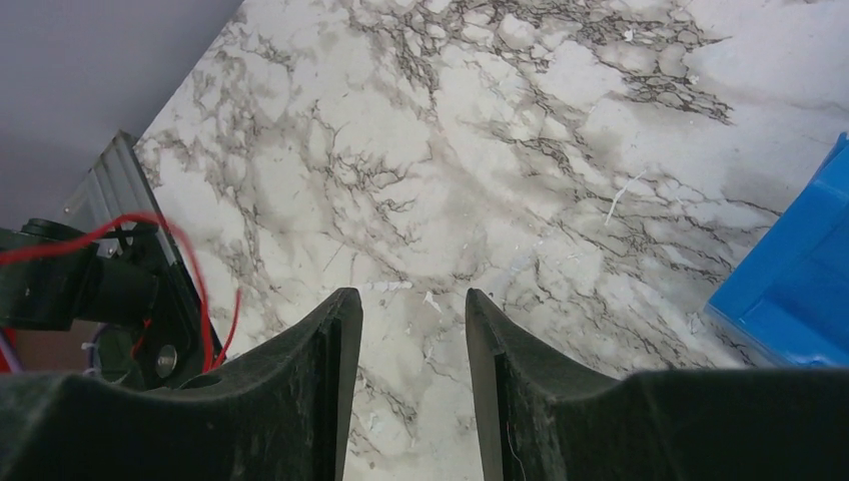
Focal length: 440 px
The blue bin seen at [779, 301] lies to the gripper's right.
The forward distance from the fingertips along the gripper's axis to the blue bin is 11 mm.
